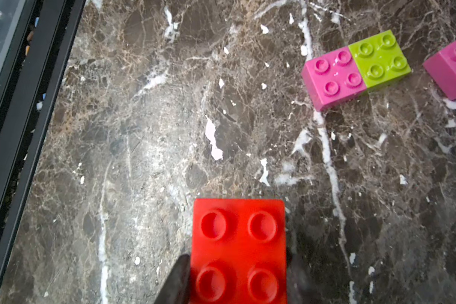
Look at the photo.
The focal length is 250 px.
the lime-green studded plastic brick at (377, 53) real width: 3.1cm
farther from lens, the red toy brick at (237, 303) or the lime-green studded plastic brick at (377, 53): the lime-green studded plastic brick
